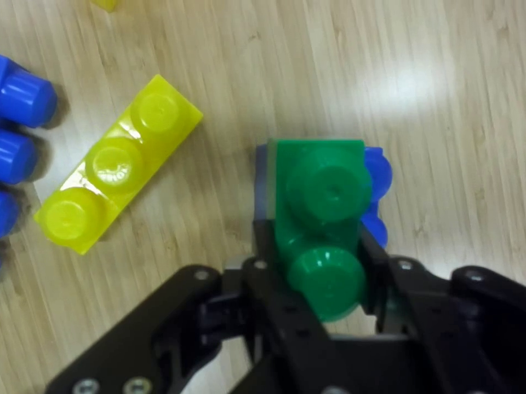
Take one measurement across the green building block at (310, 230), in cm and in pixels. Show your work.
True size ≈ 2.9 cm
Edges: (274, 230), (358, 230)
Apparent size = 358 − 274 = 84 px
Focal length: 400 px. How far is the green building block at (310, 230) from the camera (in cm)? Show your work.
Distance = focal length × true size / apparent size = 400 × 2.9 / 84 = 13.8 cm
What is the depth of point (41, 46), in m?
0.224
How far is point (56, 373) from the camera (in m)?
0.244
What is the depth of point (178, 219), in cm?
24.4
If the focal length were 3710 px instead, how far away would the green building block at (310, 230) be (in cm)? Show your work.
Distance = focal length × true size / apparent size = 3710 × 2.9 / 84 = 128.1 cm
